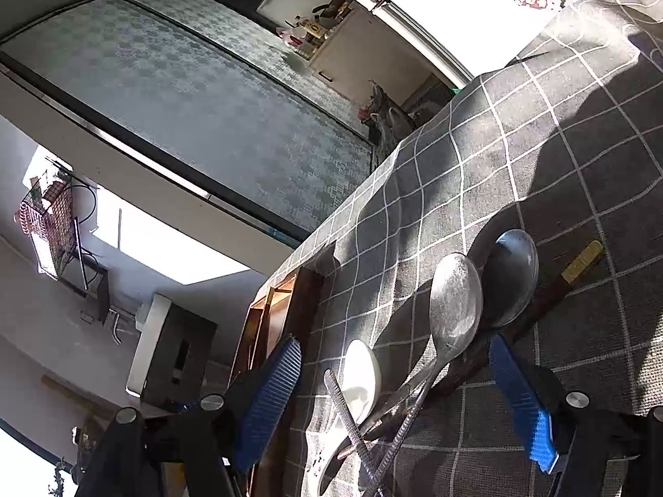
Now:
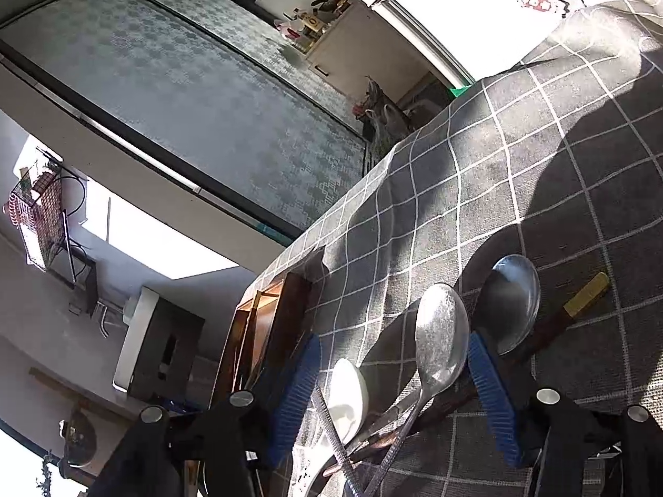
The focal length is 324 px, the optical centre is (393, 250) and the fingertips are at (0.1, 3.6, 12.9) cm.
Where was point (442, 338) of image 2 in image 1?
[456, 307]
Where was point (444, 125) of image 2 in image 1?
[446, 120]
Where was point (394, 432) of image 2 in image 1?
[406, 408]
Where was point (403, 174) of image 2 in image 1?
[409, 168]
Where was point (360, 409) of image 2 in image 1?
[373, 390]
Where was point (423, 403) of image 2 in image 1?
[433, 377]
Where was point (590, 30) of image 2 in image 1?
[579, 23]
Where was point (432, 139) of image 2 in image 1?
[434, 133]
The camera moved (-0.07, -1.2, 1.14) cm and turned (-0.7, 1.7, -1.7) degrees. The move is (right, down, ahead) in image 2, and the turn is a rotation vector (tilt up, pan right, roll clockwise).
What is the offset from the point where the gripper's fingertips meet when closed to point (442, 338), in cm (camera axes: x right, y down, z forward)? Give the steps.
Match in image 1: (456, 307)
Lens distortion: small
Corrected for the turn = (456, 307) rotated by (0.7, -1.7, 1.7) degrees = (444, 304)
Parallax in y = 304 - 338 = -34 px
Pixels from centre = 304 - 250 = 54 px
Depth = (focal length · move down - pixels from centre · move ahead) / parallax = (324 · (-1.2) - 54 · 1.14) / (-34) = (-388.8 - 61.56) / (-34) = -450.36 / (-34) = 13.2 cm
Right of the camera ≈ 2.1 cm
Down from the camera ≈ 3.8 cm
Offset = (right, down, depth) - fingertips = (2.1, 3.8, 13.2) - (0.1, 3.6, 12.9) = (2.0, 0.2, 0.3) cm
Between the fingers? yes
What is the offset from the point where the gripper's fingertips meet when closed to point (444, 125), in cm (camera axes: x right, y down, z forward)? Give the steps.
Match in image 1: (446, 120)
Lens distortion: small
Corrected for the turn = (446, 120) rotated by (0.7, -1.7, 1.7) degrees = (440, 117)
Parallax in y = 117 - 125 = -8 px, too small to triangulate
Estimated depth ≈ 25.5 cm
Right of the camera ≈ 4.3 cm
Down from the camera ≈ -10.5 cm
Offset = (right, down, depth) - fingertips = (4.3, -10.5, 25.5) - (0.1, 3.6, 12.9) = (4.2, -14.1, 12.6) cm
Between the fingers? no
